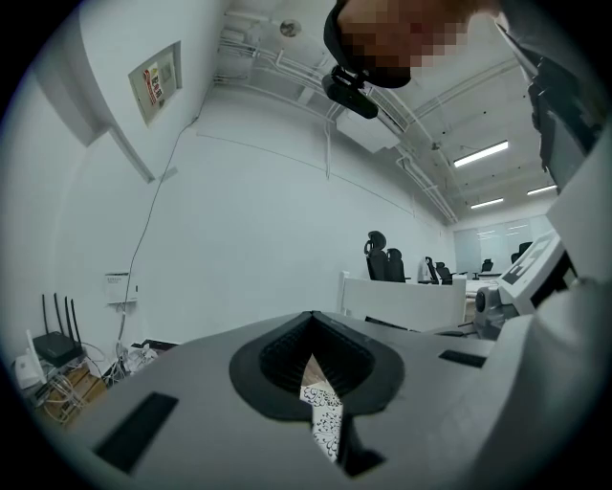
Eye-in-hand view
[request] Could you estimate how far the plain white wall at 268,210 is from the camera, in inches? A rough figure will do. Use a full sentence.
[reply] The distance from the camera to the plain white wall at 268,210 is 52in.
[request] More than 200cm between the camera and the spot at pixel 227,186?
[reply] Nope.
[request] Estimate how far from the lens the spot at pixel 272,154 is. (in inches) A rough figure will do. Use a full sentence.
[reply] The spot at pixel 272,154 has a depth from the camera of 55in.
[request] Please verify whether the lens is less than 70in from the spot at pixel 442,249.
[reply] Nope.
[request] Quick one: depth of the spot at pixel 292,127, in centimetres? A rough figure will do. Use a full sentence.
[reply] The estimated depth of the spot at pixel 292,127 from the camera is 154cm.
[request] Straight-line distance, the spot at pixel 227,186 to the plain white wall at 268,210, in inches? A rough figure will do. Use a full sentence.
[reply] The Euclidean distance from the spot at pixel 227,186 to the plain white wall at 268,210 measures 17in.
